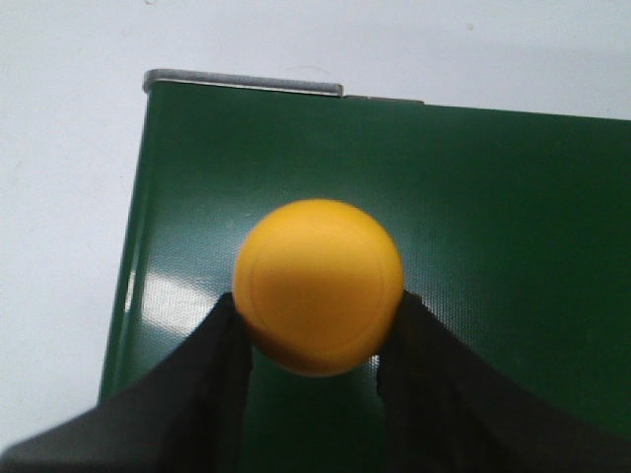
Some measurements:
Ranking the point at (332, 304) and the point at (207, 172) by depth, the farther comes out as the point at (207, 172).
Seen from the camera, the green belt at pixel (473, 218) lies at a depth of 19.6 cm.
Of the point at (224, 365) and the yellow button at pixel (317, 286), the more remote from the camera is the yellow button at pixel (317, 286).
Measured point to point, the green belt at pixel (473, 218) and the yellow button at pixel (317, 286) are 10.6 cm apart.
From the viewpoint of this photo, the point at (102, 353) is 23.7 cm away.
